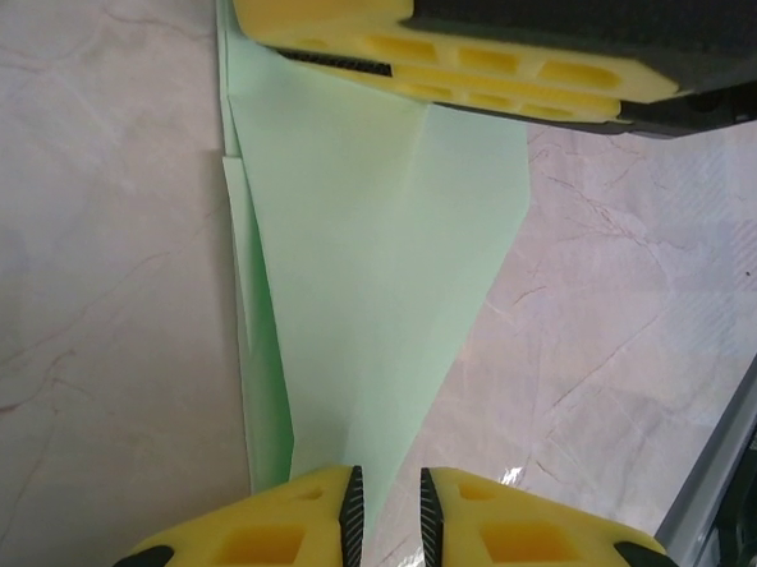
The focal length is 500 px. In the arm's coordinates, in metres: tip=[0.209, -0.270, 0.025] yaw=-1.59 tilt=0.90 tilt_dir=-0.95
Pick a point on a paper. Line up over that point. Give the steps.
Paper: at (389, 198)
Going straight down, the gripper lands at: (350, 479)
Gap right in the picture ≈ 0.009 m
Gap up in the picture ≈ 0.058 m
Picture right, in the arm's axes = (cos(yaw), sin(yaw)) = (cos(-1.59), sin(-1.59)) = (-0.019, -1.000)
Picture up, in the arm's axes = (-sin(yaw), cos(yaw)) = (1.000, -0.019)
Move = gap right × picture right + gap up × picture up = 0.009 × (-0.019, -1.000) + 0.058 × (1.000, -0.019) = (0.058, -0.010) m
Target = tip + move = (0.209, -0.270) + (0.058, -0.010) = (0.267, -0.280) m
Distance to move = √(0.058² + (-0.010)²) = 0.059 m
Lined up to begin with (within 0.02 m)? 0.059 ≥ 0.02, so no
